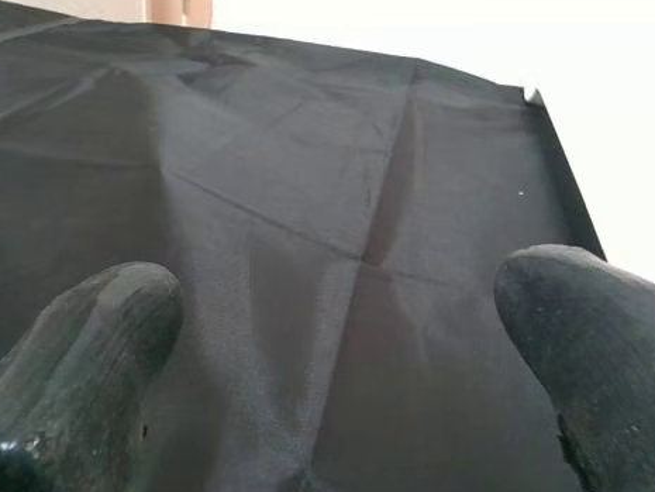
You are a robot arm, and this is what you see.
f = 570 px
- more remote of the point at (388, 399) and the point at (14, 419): The point at (388, 399)
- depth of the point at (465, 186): 0.298 m
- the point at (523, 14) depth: 0.488 m
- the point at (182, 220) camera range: 0.220 m
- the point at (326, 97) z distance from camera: 0.394 m
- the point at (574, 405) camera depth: 0.081 m
